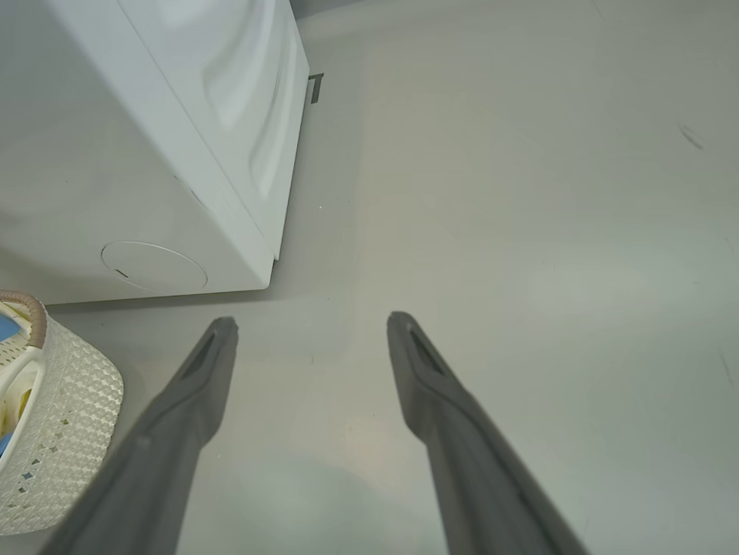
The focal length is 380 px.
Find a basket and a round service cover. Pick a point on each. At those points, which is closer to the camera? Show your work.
Basket: pixel (75, 392), depth ≈ 36.0 cm
Round service cover: pixel (155, 266), depth ≈ 39.7 cm
Comparison: 36.0 < 39.7
Closer to the camera: basket
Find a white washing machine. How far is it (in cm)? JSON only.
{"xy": [128, 155], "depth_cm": 26.2}
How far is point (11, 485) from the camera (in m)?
0.297
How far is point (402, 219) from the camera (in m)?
0.449
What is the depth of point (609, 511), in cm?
26.2
